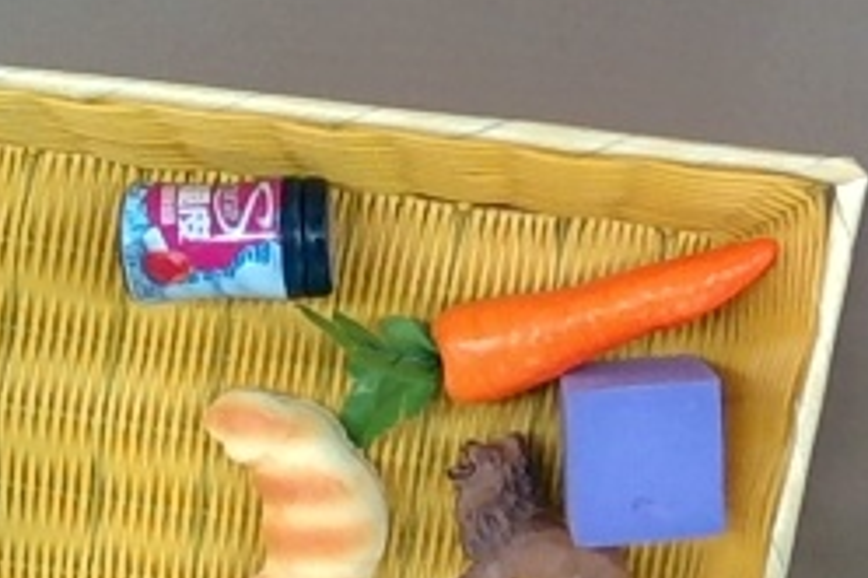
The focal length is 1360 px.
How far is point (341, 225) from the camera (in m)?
0.561
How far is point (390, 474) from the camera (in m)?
0.575
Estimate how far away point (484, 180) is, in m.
0.535
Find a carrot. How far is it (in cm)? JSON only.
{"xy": [495, 348], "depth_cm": 53.6}
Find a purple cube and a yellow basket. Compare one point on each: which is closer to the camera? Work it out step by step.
Purple cube: at (645, 422), depth ~ 52.1 cm
Yellow basket: at (22, 516), depth ~ 57.9 cm
Compare the depths: 52.1 < 57.9
Closer to the camera: purple cube
